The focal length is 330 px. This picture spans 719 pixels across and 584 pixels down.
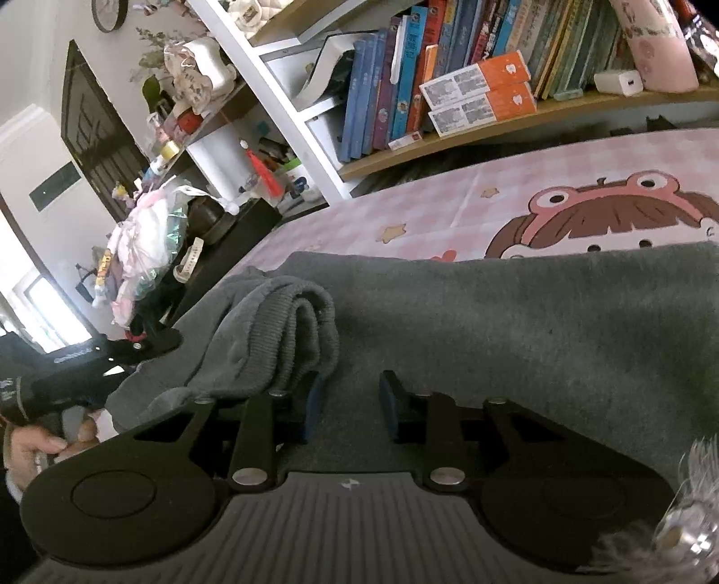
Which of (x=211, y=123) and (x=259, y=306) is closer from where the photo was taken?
(x=259, y=306)

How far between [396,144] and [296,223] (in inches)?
9.28

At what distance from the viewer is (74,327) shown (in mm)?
1926

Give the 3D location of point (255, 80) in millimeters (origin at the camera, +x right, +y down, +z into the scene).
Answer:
(-149, -352, 442)

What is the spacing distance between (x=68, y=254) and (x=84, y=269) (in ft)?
0.622

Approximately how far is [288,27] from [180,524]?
60.4cm

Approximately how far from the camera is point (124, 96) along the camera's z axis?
106.1cm

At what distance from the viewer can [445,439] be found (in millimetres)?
69

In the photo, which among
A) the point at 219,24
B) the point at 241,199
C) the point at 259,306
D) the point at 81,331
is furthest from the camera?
the point at 81,331

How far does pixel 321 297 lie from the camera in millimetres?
185

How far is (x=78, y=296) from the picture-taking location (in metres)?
1.897

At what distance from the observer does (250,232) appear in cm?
67.0

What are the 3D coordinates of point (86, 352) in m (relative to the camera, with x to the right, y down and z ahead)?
(-0.195, 0.039, 0.190)

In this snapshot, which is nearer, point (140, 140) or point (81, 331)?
point (140, 140)

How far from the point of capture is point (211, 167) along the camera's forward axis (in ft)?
2.639

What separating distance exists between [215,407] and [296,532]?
2.09 inches

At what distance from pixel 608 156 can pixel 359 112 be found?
39.9 centimetres

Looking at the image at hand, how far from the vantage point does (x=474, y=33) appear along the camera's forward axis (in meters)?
0.316

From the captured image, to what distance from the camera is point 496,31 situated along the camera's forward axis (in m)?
0.297

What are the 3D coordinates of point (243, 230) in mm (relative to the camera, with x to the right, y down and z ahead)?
(-217, -143, 661)

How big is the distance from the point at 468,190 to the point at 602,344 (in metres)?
0.270

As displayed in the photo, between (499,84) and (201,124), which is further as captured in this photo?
(201,124)

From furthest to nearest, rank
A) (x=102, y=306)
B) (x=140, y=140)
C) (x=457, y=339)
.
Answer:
1. (x=140, y=140)
2. (x=102, y=306)
3. (x=457, y=339)
